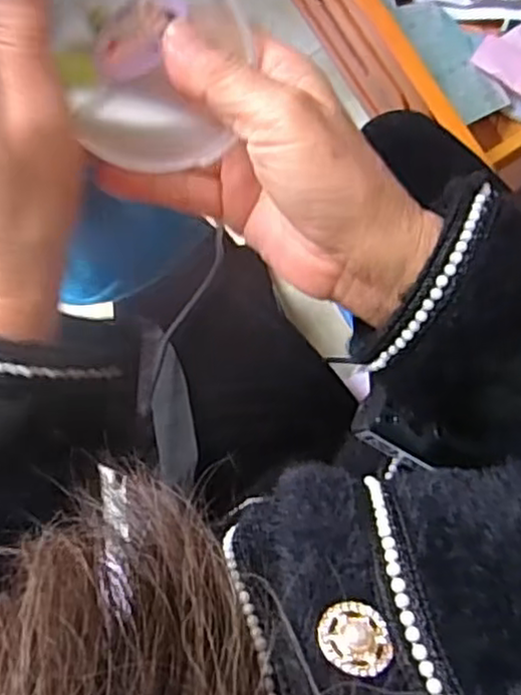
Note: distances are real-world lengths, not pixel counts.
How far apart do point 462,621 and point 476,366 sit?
0.309ft

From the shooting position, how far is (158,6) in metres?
0.261

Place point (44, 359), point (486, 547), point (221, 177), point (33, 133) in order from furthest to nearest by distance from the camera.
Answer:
point (221, 177) → point (44, 359) → point (33, 133) → point (486, 547)

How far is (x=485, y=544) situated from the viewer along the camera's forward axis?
207mm

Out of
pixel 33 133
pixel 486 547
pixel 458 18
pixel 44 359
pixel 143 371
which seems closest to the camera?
pixel 486 547

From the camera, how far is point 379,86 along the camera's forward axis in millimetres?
696

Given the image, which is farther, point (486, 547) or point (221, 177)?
point (221, 177)

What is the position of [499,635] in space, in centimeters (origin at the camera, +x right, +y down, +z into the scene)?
(6.4, 7.7, 19.1)

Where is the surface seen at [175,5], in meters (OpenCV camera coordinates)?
(-0.031, -0.125, 0.261)

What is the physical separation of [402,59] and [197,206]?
1.295ft

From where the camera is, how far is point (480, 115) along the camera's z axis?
0.732 meters

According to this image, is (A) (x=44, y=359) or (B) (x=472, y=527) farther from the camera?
(A) (x=44, y=359)

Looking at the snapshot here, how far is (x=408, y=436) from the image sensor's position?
0.304 metres

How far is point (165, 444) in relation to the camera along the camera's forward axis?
47.4 cm

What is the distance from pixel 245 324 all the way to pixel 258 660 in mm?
369

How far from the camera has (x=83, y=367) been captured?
0.897 ft

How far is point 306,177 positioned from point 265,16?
1.027 m

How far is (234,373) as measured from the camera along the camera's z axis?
0.551m

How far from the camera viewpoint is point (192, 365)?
0.537 metres

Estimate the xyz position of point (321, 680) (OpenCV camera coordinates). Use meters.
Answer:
(0.016, 0.085, 0.181)

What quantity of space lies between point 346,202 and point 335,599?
0.418 ft

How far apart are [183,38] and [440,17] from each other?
585 millimetres

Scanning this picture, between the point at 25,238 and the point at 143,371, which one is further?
the point at 143,371
